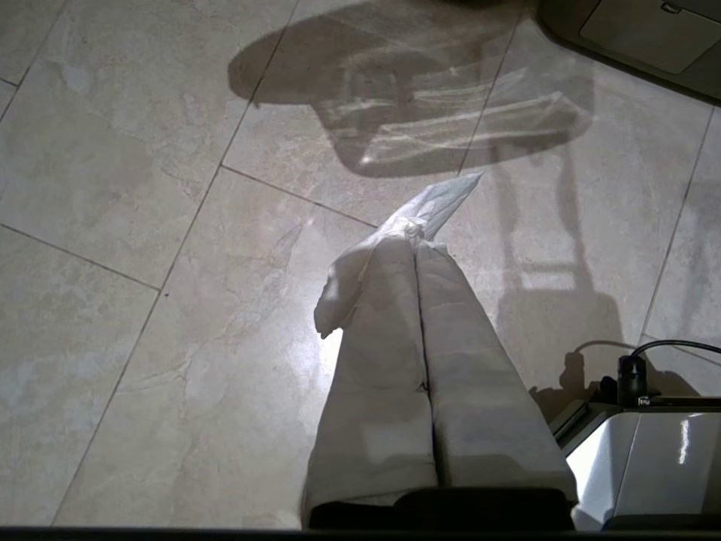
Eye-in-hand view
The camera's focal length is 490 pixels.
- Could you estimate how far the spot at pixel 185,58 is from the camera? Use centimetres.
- 80.4 centimetres.
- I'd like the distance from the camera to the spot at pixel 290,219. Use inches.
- 30.3 inches.
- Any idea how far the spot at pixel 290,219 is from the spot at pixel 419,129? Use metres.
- 0.250 metres.
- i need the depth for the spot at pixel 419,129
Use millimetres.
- 787 millimetres.
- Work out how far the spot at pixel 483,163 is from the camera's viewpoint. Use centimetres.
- 77.9 centimetres.
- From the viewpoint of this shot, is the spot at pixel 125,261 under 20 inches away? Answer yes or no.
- No.
